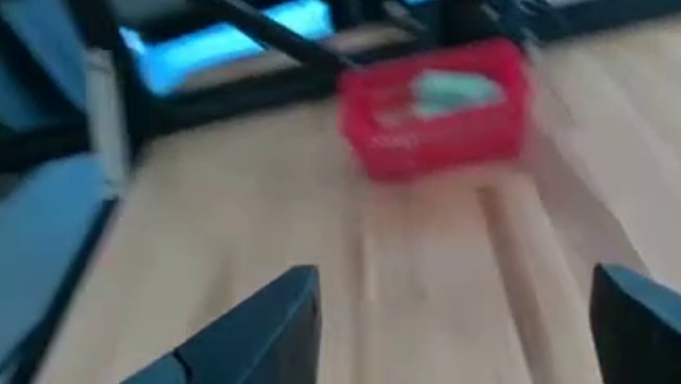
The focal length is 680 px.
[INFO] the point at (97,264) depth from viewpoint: 22.6 in
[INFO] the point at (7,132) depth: 31.8 in
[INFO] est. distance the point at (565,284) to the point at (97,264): 14.8 in
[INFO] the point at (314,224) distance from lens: 21.3 in
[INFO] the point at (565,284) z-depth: 16.3 in
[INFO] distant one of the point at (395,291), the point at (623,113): the point at (623,113)
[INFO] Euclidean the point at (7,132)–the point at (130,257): 13.4 in
